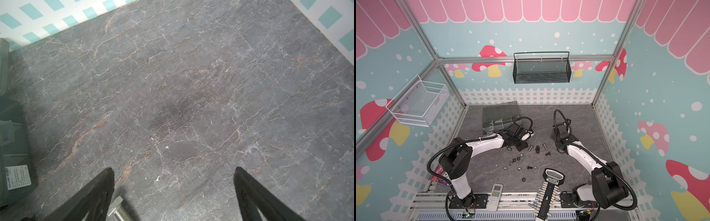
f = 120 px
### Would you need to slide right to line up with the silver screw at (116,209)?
No

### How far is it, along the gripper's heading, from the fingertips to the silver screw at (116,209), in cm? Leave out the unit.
3.5

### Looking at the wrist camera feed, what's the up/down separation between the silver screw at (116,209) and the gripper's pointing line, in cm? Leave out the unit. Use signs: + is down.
11.8

